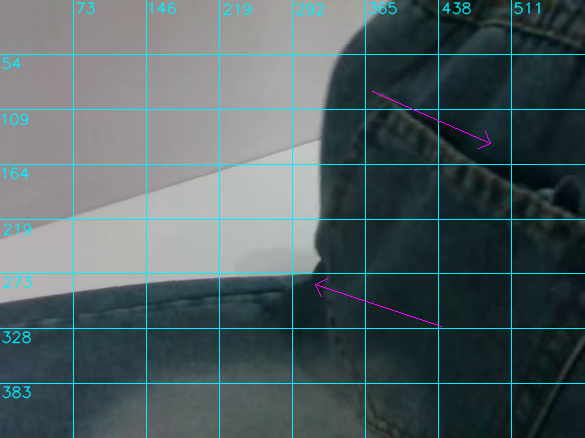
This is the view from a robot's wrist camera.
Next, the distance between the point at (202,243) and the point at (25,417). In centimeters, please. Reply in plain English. Measured point to point, the point at (202,243) and the point at (25,417) are 15.4 centimetres apart.
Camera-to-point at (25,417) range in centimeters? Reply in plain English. The distance between the lens and the point at (25,417) is 23.3 centimetres.
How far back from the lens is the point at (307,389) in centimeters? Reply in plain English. As far as I can tell, the point at (307,389) is 26.5 centimetres from the camera.
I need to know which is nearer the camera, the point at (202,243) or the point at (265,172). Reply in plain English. For the point at (202,243) versus the point at (265,172), closer to the camera is the point at (202,243).
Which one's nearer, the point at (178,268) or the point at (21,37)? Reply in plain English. Comparing how far the point at (178,268) and the point at (21,37) are from the camera, the nearer is the point at (21,37).
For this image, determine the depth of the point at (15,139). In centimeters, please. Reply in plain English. From the lens, the point at (15,139) is about 31.5 centimetres away.
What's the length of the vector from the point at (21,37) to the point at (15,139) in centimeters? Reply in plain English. The straight-line distance between the point at (21,37) and the point at (15,139) is 5.7 centimetres.
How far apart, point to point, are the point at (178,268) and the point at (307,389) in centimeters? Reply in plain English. The direct distance between the point at (178,268) and the point at (307,389) works out to 11.5 centimetres.
